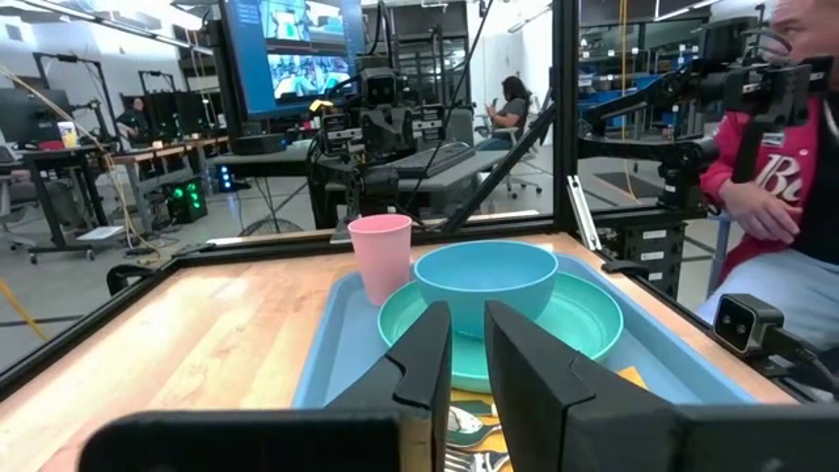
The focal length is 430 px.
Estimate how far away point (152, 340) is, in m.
0.535
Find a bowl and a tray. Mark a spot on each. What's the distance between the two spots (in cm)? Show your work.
Bowl: at (469, 274), depth ≈ 51.2 cm
Tray: at (686, 380), depth ≈ 36.2 cm
Gap across the image ≈ 18.8 cm
Depth gap = 51.2 - 36.2 = 15.0 cm
Total distance = √(gap across the image² + depth gap²) = √(18.8² + 15.0²) = 24.1 cm
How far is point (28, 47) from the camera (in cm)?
413.2
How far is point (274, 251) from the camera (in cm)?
79.8
